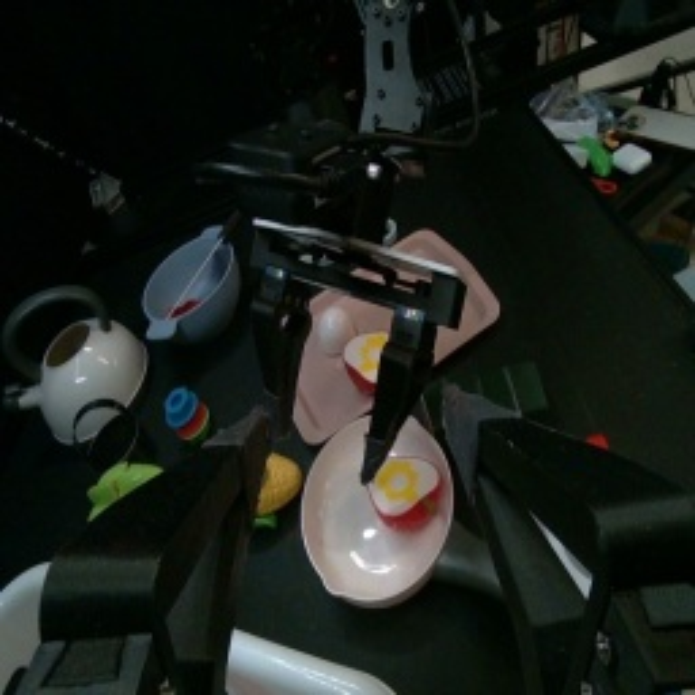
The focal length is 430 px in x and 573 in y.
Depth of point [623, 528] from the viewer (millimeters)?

72 millimeters or so.

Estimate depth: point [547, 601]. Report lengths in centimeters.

Depth: 10.3 centimeters.

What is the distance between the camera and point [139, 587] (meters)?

About 0.069 meters from the camera.

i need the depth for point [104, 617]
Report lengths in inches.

It's about 2.7 inches away.

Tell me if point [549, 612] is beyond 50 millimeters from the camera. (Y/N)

Y

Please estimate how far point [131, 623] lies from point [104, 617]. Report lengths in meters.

I get 0.004 meters.

